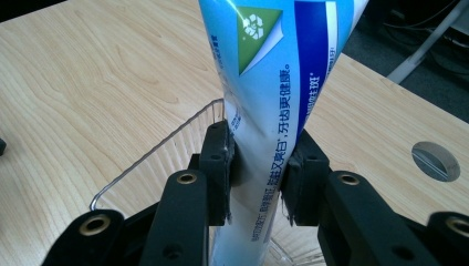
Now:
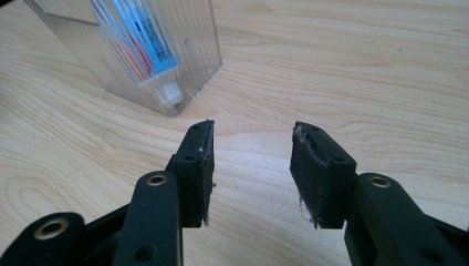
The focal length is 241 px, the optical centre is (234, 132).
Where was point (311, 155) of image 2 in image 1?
on the gripper
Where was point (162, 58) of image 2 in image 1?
out of view
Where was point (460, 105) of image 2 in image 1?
out of view
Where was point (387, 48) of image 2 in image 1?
out of view
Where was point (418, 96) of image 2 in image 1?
out of view
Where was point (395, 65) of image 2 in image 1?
out of view
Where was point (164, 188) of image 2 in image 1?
on the gripper
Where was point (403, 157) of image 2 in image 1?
out of view
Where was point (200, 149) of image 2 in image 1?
on the gripper
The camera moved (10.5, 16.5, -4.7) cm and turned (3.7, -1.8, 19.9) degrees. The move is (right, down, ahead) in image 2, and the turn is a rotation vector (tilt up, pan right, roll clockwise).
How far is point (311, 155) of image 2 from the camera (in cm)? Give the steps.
In image 1: it moves with the camera, so can't triangulate
Depth ≈ 8.4 cm
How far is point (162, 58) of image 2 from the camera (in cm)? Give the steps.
In image 1: out of view, so can't triangulate
Depth ≈ 16.7 cm
